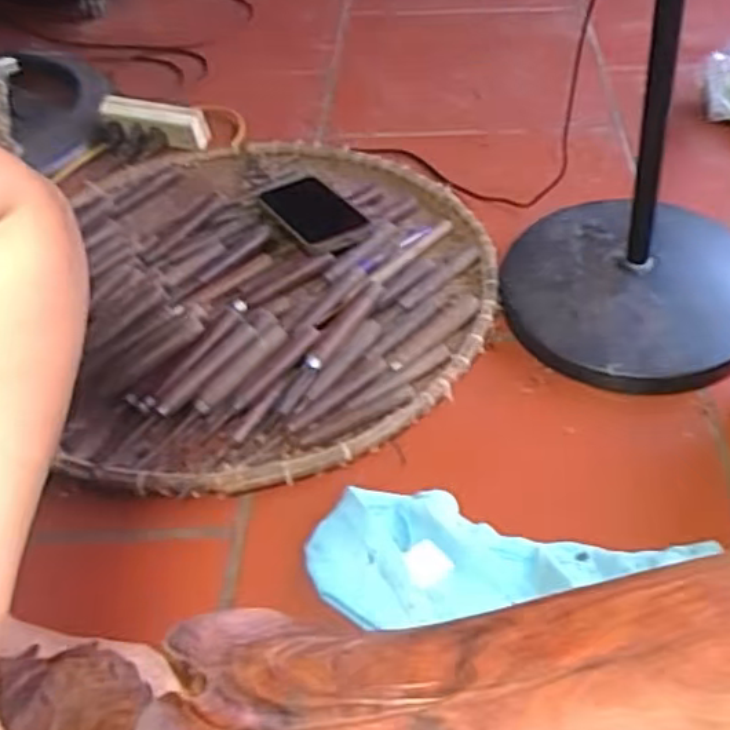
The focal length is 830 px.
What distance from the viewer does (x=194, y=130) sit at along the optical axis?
109.2 centimetres

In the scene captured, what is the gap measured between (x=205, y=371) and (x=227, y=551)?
173 millimetres

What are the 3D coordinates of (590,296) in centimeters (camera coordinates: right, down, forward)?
(21.9, -6.7, 77.8)

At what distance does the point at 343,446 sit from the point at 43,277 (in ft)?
1.257

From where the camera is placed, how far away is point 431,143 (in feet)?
3.600

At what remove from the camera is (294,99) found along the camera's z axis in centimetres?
121.3

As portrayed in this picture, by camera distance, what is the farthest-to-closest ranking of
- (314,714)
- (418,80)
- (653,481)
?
(418,80)
(653,481)
(314,714)

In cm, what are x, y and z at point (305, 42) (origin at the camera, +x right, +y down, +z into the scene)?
(-8.5, -48.8, 126.6)

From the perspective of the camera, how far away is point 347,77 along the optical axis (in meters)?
1.246

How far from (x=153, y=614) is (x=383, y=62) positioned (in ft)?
2.950

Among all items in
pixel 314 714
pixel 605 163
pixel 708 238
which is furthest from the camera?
pixel 605 163

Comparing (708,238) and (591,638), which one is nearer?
(591,638)

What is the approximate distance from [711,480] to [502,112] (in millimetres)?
627

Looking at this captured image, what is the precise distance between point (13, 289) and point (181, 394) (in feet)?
1.363

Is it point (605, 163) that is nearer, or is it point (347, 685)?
point (347, 685)

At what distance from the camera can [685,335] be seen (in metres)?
0.735

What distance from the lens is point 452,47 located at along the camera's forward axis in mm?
1289

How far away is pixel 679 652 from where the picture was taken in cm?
35.8

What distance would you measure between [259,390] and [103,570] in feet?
0.623

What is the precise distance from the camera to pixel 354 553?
64.5 cm

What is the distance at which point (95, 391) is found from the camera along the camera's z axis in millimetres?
790

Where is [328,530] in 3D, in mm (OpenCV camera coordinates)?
(-25, 128, 658)
